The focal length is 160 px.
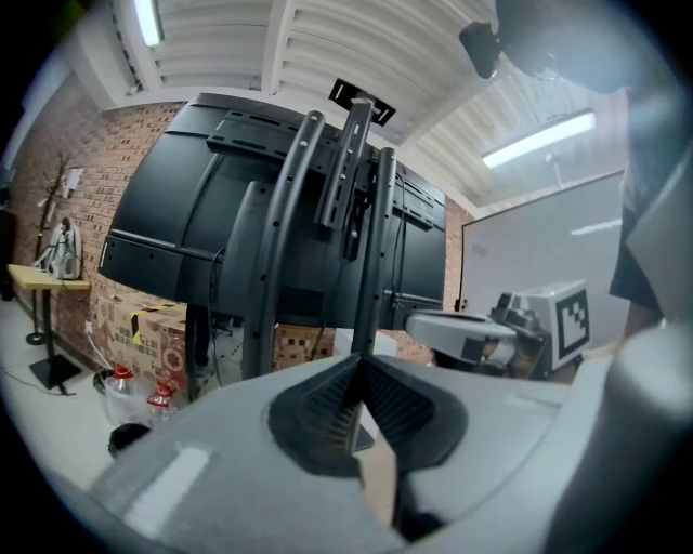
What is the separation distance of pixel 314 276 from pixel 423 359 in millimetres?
1632

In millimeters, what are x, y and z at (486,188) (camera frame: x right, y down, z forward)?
(1958, -1263, 1772)

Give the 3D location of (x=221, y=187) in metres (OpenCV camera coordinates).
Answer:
(-0.296, -0.204, 0.290)

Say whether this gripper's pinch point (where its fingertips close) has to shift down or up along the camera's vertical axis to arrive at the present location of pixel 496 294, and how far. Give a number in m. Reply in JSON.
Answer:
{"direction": "down", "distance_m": 0.051}

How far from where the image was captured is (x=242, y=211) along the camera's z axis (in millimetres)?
295

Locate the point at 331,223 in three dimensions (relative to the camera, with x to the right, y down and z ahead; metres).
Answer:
(-0.039, -0.111, 0.331)

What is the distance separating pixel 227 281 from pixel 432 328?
1.106 ft

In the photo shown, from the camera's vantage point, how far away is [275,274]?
0.794 ft

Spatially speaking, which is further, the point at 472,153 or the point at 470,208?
the point at 470,208

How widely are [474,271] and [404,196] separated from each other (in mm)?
814

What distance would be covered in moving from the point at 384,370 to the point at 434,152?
89.63 inches

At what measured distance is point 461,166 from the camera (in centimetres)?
156.7

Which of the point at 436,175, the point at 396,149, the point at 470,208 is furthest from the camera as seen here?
the point at 470,208

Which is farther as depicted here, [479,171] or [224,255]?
[479,171]

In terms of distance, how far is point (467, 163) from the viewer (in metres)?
1.505

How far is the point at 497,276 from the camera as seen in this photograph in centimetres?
74.4

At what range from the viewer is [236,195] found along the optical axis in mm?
304

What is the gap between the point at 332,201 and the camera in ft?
1.088

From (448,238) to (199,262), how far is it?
207.5 centimetres

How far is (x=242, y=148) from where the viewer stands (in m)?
0.248

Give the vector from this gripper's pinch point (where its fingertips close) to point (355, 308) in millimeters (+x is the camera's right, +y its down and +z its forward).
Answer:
(5, 25, 278)

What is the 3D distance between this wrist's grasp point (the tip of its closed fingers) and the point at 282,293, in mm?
253

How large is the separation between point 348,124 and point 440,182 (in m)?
1.945

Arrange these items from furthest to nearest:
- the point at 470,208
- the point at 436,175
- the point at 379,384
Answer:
the point at 470,208 → the point at 436,175 → the point at 379,384

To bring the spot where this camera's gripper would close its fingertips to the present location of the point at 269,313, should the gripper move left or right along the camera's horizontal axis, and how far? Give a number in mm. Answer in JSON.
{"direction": "left", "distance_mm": 132}

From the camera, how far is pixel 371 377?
9.5cm

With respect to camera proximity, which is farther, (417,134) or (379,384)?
(417,134)
